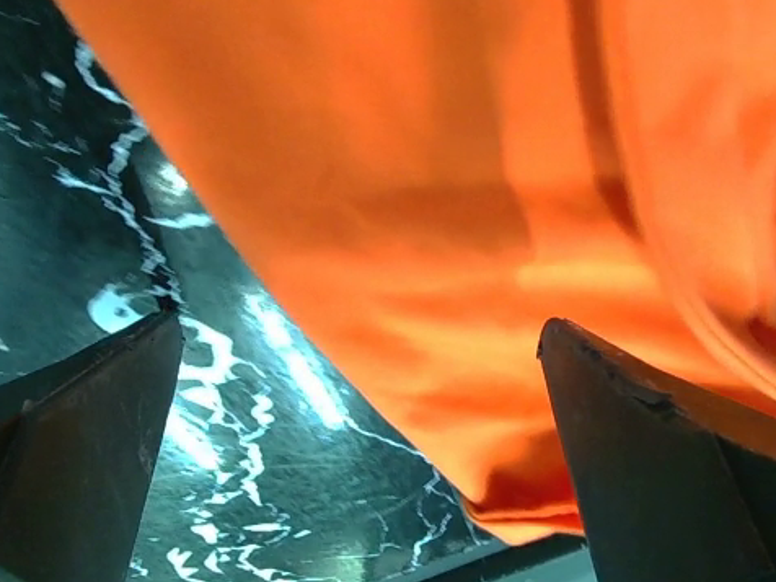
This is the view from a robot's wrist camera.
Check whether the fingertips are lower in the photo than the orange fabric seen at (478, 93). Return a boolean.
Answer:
True.
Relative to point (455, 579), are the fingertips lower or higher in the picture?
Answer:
Higher.
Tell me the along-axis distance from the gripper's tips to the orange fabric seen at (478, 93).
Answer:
Approx. 0.9 in.
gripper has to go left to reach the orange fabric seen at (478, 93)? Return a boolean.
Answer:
False
